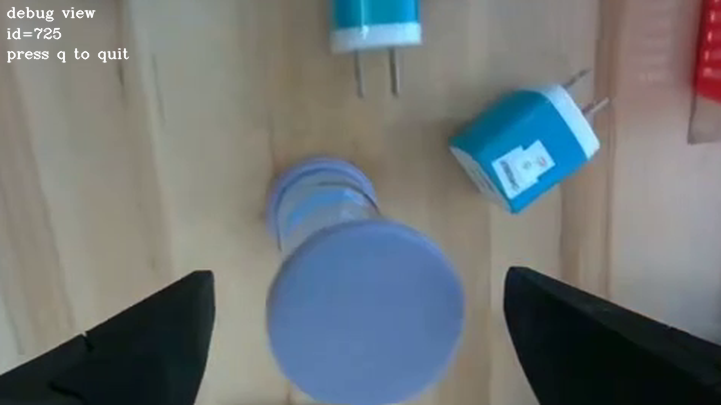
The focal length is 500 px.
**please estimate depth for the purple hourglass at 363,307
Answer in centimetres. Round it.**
11 cm

